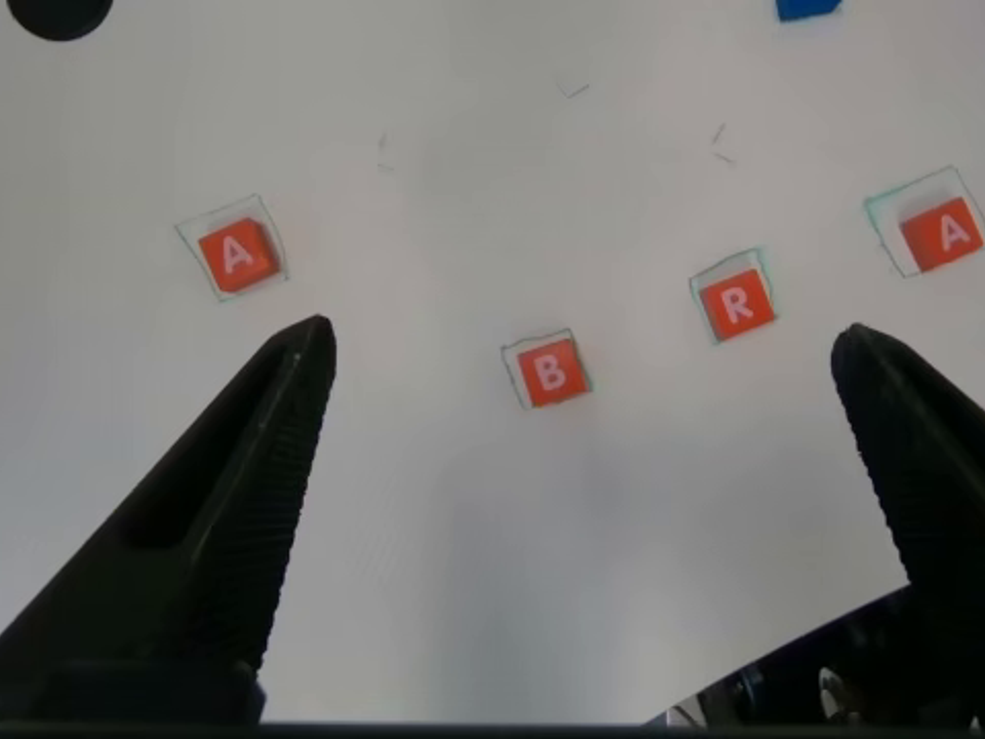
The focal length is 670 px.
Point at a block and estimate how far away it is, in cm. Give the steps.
Pixel: (942, 237)
Endpoints: (931, 210), (953, 259)
Apparent size = √((953 - 931)² + (259 - 210)²) = 54 px
Real size ≈ 2.8 cm
Distance from the camera = focal length · real size / apparent size = 670 · 2.8 / 54 = 34.7 cm
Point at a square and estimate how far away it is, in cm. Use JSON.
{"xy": [938, 187], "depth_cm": 36.5}
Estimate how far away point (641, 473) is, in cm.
36.2
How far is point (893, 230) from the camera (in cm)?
36.5
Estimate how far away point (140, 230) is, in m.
0.359
